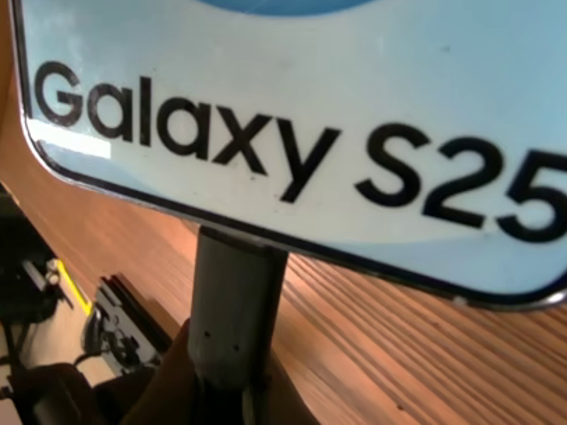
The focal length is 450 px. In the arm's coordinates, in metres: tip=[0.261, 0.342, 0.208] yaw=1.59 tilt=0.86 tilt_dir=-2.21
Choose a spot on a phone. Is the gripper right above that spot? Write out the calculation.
Phone: pixel (371, 92)
Spot straight below the gripper: (484, 251)
Error right in the picture ≈ 0.047 m (measured parallel to the ground, though from here the point appears left of the landing spot)
Error up in the picture ≈ 0.040 m
Picture right, in the arm's axes = (cos(yaw), sin(yaw)) = (cos(1.59), sin(1.59)) = (-0.019, 1.000)
Picture up, in the arm's axes = (-sin(yaw), cos(yaw)) = (-1.000, -0.019)
Move = error right × picture right + error up × picture up = 0.047 × (-0.019, 1.000) + 0.040 × (-1.000, -0.019) = (-0.041, 0.046) m
Goal = tip + move = (0.261, 0.342) + (-0.041, 0.046) = (0.220, 0.388) m
Distance to move = √((-0.041)² + 0.046²) = 0.062 m
Lined up (within 0.02 m)? 0.062 ≥ 0.02, so no
